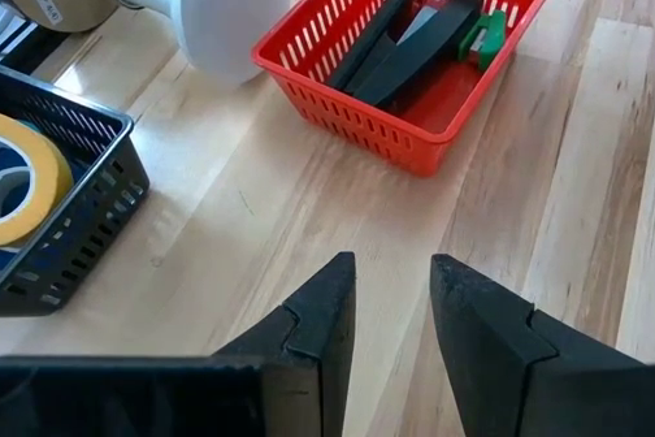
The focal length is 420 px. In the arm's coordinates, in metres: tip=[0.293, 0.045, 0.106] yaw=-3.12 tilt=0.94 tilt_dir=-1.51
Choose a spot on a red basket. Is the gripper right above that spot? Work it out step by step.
Red basket: pixel (302, 48)
Where the gripper would land: (391, 369)
Error right in the picture ≈ -0.044 m
Error up in the picture ≈ 0.170 m
Picture right, in the arm's axes = (cos(yaw), sin(yaw)) = (cos(-3.12), sin(-3.12)) = (-1.000, -0.022)
Picture up, in the arm's axes = (-sin(yaw), cos(yaw)) = (0.022, -1.000)
Move = error right * picture right + error up * picture up = -0.044 * (-1.000, -0.022) + 0.170 * (0.022, -1.000) = (0.048, -0.169) m
New position = tip + move = (0.293, 0.045) + (0.048, -0.169) = (0.341, -0.124) m
Distance to move = sqrt(0.048^2 + (-0.169)^2) = 0.176 m
Lined up (within 0.02 m)? 0.176 >= 0.02, so no
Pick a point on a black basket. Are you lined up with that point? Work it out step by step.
Black basket: pixel (33, 288)
Where the gripper would land: (391, 369)
Error right in the picture ≈ -0.166 m
Error up in the picture ≈ 0.032 m
Picture right, in the arm's axes = (cos(yaw), sin(yaw)) = (cos(-3.12), sin(-3.12)) = (-1.000, -0.022)
Picture up, in the arm's axes = (-sin(yaw), cos(yaw)) = (0.022, -1.000)
Move = error right * picture right + error up * picture up = -0.166 * (-1.000, -0.022) + 0.032 * (0.022, -1.000) = (0.167, -0.028) m
New position = tip + move = (0.293, 0.045) + (0.167, -0.028) = (0.460, 0.017) m
Distance to move = sqrt(0.167^2 + (-0.028)^2) = 0.169 m
Lined up (within 0.02 m)? 0.169 >= 0.02, so no
